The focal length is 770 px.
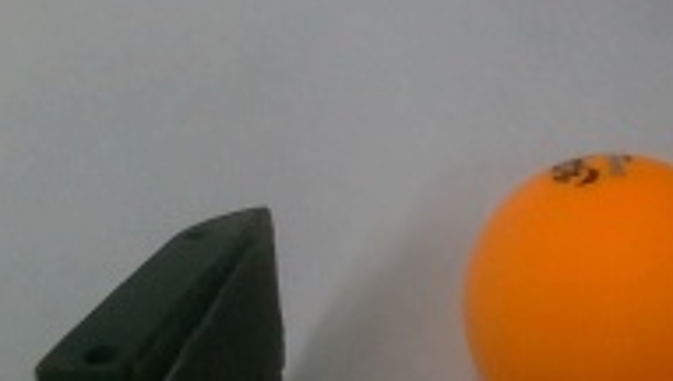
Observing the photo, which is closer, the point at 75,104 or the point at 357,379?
the point at 357,379

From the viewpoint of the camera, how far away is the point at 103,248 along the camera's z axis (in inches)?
5.33

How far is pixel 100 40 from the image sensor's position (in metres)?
0.163

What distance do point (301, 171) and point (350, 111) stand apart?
16 millimetres

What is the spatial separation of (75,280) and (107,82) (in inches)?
1.67

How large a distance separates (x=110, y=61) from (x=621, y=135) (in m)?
0.100

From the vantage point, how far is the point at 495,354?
0.094 m

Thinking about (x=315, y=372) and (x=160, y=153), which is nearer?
(x=315, y=372)

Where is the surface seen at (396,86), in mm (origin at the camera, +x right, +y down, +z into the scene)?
(12, -21, 153)

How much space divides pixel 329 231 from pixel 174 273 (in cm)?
5.5

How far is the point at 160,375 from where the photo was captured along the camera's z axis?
6.9 centimetres

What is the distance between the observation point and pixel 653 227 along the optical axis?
0.281 feet

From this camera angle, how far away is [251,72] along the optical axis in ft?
0.513

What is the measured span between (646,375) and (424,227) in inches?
2.21

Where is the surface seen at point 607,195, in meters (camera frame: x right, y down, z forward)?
(0.033, 0.001, 0.089)

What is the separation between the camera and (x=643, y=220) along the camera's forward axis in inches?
3.40

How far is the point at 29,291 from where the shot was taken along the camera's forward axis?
0.132 m

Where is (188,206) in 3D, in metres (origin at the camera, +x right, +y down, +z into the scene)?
(-0.025, 0.003, 0.139)

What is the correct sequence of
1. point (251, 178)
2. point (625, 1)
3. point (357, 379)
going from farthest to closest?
1. point (625, 1)
2. point (251, 178)
3. point (357, 379)

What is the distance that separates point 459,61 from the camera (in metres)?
0.155

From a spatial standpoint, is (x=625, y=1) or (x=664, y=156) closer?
(x=664, y=156)

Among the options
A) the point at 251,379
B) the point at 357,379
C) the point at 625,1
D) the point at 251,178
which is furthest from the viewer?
the point at 625,1
